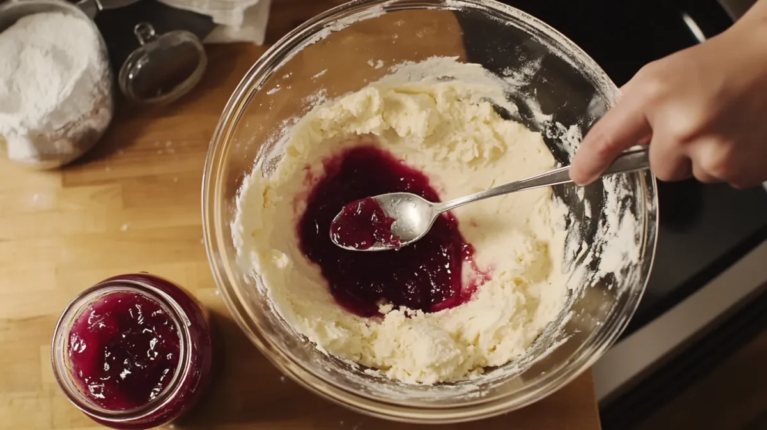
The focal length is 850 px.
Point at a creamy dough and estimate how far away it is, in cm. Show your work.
Pixel: (453, 171)
Endpoints: (294, 127), (545, 325)
Size in pixels = √((545 − 294)² + (325 − 127)²) = 320 px
True size ≈ 19.6 cm
Distance = focal length × true size ÷ size in pixels = 850 × 19.6 ÷ 320 = 52.1 cm
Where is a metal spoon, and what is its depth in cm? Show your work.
Pixel: (427, 212)
Endpoints: (330, 235), (645, 154)
Size in pixels = √((645 − 330)² + (235 − 154)²) = 325 px
True size ≈ 20.1 cm
Distance = focal length × true size ÷ size in pixels = 850 × 20.1 ÷ 325 = 52.6 cm
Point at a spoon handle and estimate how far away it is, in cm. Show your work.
Pixel: (551, 179)
Endpoints: (434, 207), (648, 158)
Size in pixels = √((648 − 434)² + (207 − 158)²) = 220 px
True size ≈ 11.9 cm
Distance = focal length × true size ÷ size in pixels = 850 × 11.9 ÷ 220 = 46.0 cm
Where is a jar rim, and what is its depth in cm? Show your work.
Pixel: (80, 309)
Endpoints: (64, 393), (176, 303)
Size in pixels = √((176 − 64)² + (393 − 303)²) = 144 px
True size ≈ 8.0 cm
Distance = focal length × true size ÷ size in pixels = 850 × 8.0 ÷ 144 = 47.2 cm
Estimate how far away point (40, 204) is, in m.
0.542
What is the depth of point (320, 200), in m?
0.540
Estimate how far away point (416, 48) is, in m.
0.528
